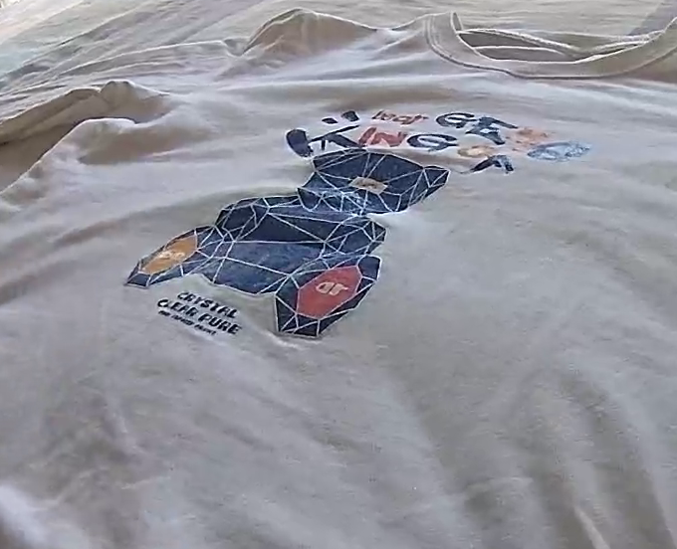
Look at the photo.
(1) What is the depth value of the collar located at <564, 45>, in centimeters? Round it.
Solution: 43 centimeters
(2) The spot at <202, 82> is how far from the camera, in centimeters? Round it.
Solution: 48 centimeters
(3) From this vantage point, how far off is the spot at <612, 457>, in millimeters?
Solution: 170 millimeters
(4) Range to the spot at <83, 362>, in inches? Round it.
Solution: 10 inches
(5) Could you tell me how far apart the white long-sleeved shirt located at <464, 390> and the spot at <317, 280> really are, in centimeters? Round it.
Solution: 8 centimeters
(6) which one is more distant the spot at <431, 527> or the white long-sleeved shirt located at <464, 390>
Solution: the white long-sleeved shirt located at <464, 390>
